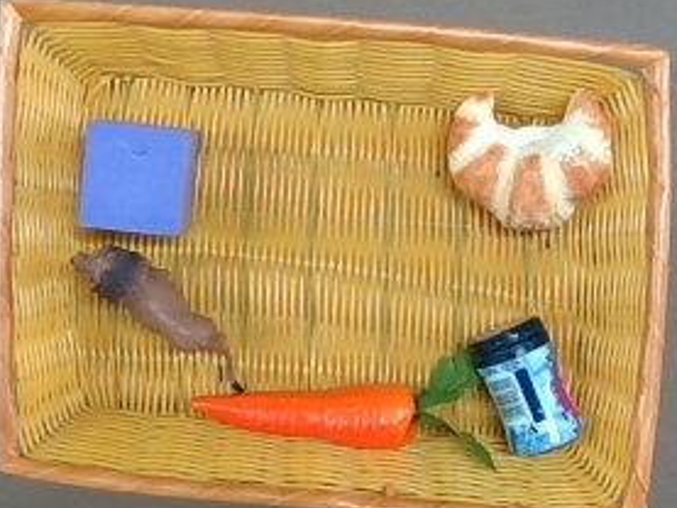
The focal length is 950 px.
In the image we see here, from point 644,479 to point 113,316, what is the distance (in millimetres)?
347

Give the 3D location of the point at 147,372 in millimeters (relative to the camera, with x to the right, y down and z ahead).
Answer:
(-124, 78, 615)

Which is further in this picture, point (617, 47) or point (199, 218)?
point (199, 218)

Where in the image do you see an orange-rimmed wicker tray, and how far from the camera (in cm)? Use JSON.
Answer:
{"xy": [651, 289], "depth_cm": 55.5}

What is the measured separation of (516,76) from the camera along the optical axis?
1.873 ft

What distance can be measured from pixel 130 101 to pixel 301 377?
8.22 inches

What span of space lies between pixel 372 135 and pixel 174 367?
0.648 feet

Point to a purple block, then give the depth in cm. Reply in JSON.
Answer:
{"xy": [135, 174], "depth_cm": 55.4}

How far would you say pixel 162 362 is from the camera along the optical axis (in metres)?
0.615

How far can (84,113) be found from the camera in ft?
2.001

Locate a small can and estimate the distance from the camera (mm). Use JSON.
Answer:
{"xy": [526, 389], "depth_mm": 567}

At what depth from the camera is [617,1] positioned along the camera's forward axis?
2.013 feet

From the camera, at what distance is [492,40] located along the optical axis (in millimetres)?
545

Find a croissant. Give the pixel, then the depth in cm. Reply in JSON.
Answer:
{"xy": [531, 159], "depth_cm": 56.3}

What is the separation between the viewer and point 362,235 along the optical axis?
2.018 ft

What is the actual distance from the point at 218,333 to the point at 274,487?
10.3 cm

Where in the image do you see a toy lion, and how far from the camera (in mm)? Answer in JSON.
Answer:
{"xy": [145, 294], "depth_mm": 561}

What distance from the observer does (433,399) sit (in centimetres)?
59.9

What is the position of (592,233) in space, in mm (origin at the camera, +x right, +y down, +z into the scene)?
(160, -13, 594)

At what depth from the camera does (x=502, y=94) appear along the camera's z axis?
1.924ft

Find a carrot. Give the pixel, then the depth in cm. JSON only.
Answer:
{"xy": [314, 413], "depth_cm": 59.2}

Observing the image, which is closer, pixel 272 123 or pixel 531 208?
pixel 531 208

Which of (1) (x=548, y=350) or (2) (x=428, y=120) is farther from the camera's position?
(2) (x=428, y=120)
